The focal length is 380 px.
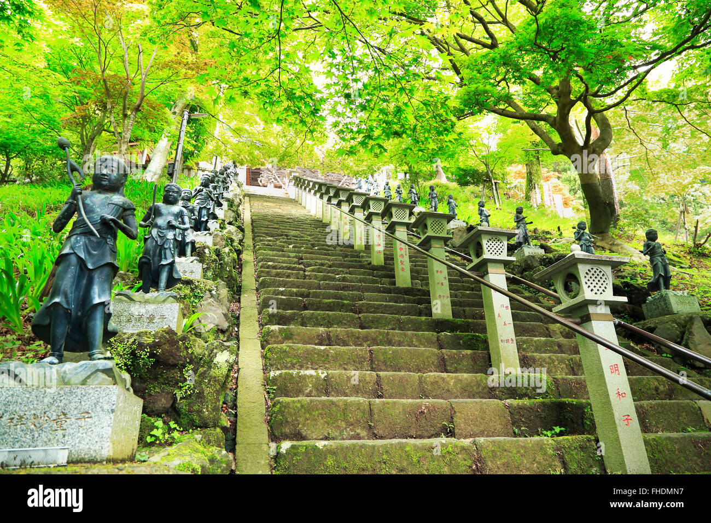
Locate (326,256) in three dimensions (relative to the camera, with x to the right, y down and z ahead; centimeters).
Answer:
(-64, -10, 837)

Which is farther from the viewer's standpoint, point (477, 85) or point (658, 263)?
point (477, 85)

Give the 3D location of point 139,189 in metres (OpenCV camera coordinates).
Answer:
(-5.47, -1.84, 9.72)

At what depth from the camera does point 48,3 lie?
7.85 metres

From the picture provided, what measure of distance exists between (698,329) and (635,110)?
932 centimetres

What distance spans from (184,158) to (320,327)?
15785mm

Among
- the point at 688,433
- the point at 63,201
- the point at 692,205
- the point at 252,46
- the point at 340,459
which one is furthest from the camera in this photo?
the point at 692,205

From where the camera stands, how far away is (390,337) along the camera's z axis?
4836 mm

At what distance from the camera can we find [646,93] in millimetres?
8977

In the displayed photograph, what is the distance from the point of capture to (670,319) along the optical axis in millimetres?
5984

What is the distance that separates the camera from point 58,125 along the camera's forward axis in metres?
11.3

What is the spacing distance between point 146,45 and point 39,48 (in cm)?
328

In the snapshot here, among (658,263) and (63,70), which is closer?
(658,263)

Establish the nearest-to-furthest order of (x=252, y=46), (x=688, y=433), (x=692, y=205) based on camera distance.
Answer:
1. (x=688, y=433)
2. (x=252, y=46)
3. (x=692, y=205)

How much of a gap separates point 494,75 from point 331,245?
203 inches

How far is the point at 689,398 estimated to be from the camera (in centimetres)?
459

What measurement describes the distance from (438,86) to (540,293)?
483cm

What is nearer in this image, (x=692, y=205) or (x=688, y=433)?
(x=688, y=433)

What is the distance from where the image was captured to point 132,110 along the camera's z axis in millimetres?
8008

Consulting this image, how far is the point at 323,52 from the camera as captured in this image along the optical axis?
6.11 m

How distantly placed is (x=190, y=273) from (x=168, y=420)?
7.89ft

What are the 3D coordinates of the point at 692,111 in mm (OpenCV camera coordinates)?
(9584, -4252, 10898)

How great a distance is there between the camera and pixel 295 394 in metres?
3.64
